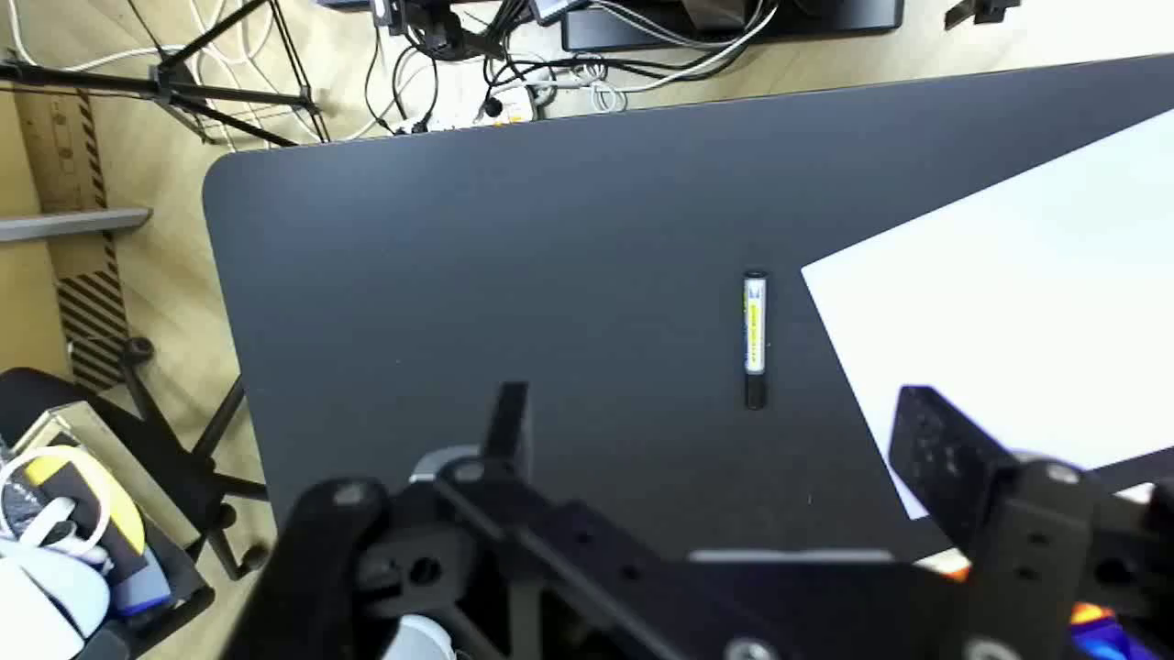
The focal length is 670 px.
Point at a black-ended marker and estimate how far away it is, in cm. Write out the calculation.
Pixel: (756, 278)
Endpoints: (755, 270), (755, 409)
Size in the image = 409 - 270 = 139 px
Physical size ≈ 13.2 cm
Depth = focal length * physical size / size in the image = 670 * 13.2 / 139 = 63.6 cm
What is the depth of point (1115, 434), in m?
0.56
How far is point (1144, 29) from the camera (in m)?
1.14
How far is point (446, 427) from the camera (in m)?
0.71
